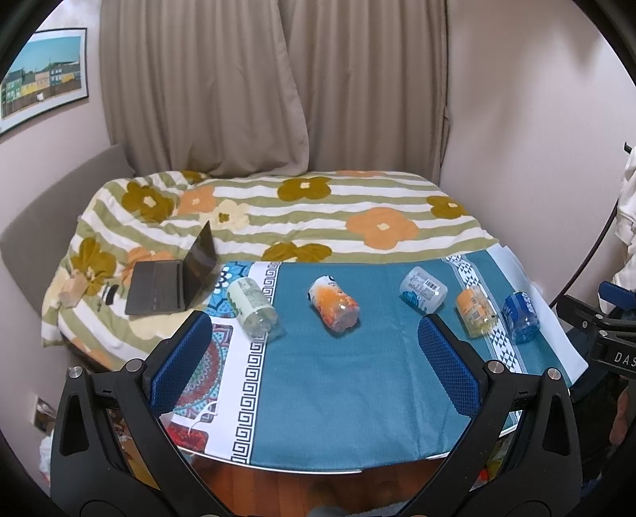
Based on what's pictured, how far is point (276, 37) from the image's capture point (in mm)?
910

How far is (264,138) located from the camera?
133.3 centimetres

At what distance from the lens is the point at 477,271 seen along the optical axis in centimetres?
49.1

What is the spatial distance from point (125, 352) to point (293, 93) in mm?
1355

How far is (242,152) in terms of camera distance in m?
1.39

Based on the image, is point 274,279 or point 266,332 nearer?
point 266,332

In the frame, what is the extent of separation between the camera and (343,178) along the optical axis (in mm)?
1280

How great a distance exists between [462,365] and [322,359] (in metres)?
0.32

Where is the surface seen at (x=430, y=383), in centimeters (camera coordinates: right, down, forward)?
(17.6, 21.6, 30.3)

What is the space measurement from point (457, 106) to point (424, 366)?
1.46 metres

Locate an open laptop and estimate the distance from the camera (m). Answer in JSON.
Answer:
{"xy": [175, 278], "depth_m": 0.768}

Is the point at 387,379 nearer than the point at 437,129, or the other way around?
the point at 387,379

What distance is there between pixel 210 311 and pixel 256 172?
1207mm

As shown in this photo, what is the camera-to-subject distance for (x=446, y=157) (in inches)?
53.73

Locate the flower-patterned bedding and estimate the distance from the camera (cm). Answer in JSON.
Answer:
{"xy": [338, 215], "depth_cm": 102.9}

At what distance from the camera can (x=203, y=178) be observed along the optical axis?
1.43 metres

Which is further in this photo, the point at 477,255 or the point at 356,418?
the point at 477,255

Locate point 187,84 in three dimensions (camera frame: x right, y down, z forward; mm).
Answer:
(-768, -943, 1074)

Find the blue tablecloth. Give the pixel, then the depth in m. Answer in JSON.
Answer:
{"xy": [338, 382], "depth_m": 0.322}

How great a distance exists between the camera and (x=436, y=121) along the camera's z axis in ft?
4.30
